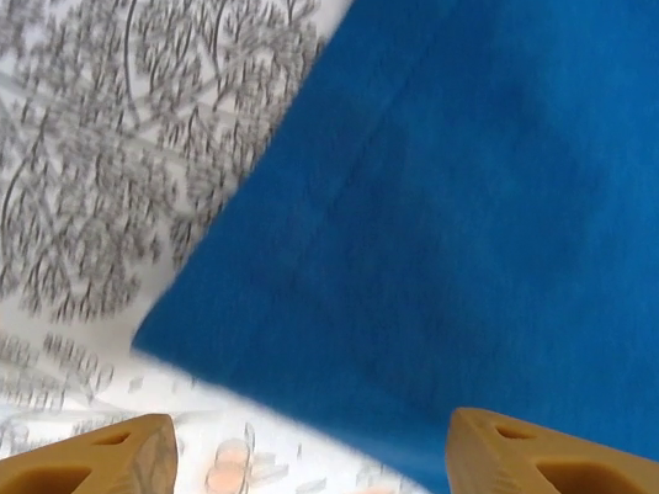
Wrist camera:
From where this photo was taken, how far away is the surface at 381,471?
139 mm.
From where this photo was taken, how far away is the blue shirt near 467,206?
120 mm.
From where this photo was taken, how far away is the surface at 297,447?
127 mm.
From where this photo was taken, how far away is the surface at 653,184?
137 mm.
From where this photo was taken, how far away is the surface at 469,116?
115 mm.
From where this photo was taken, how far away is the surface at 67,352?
100 mm.
